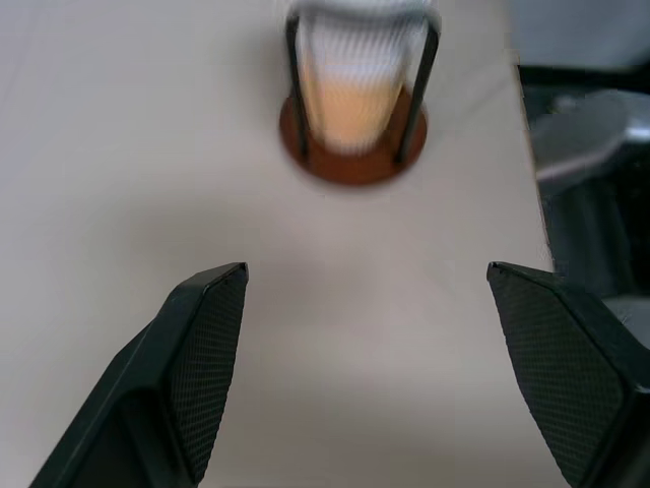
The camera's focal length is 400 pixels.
For the spot at (x=511, y=105) versus the spot at (x=120, y=355), the deeper object is the spot at (x=511, y=105).
The spot at (x=586, y=394) is at a depth of 66 millimeters.
Between the spot at (x=356, y=123) and the spot at (x=163, y=317), the one lying at greater depth is the spot at (x=356, y=123).
Seen from the camera, the spot at (x=365, y=192) lies at a depth of 276 millimeters.
The actual distance between the spot at (x=163, y=317) and the spot at (x=356, y=123) is close to 210 millimeters.
The scene depth at the spot at (x=542, y=241) is 261 millimeters.
